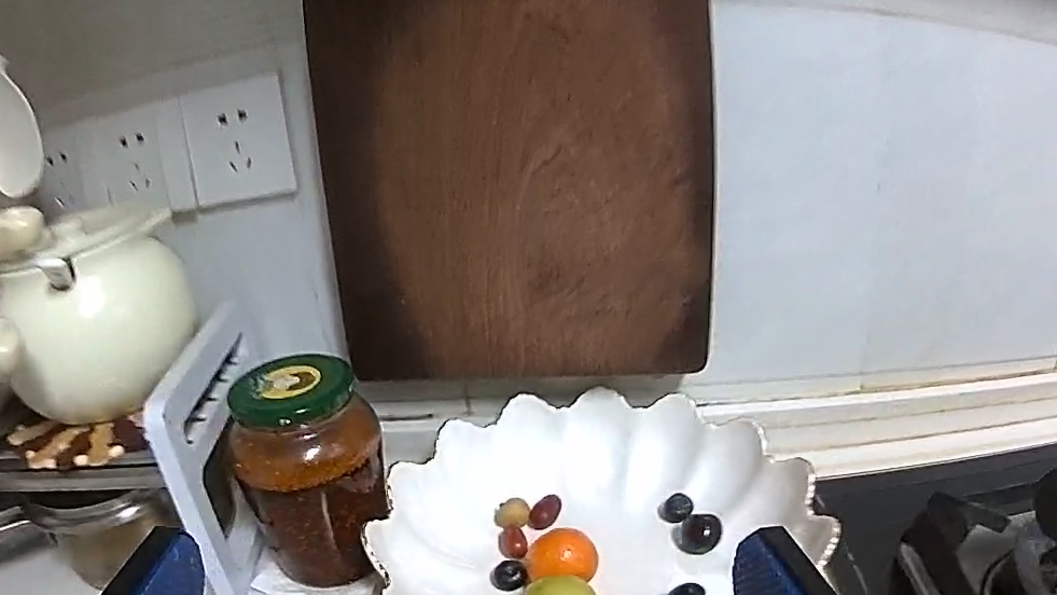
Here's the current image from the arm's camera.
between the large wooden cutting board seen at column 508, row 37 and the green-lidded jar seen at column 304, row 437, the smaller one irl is the green-lidded jar.
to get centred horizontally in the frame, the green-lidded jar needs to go right.
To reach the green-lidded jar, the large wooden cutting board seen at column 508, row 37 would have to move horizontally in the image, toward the left.
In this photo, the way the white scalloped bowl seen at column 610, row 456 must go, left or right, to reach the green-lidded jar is left.
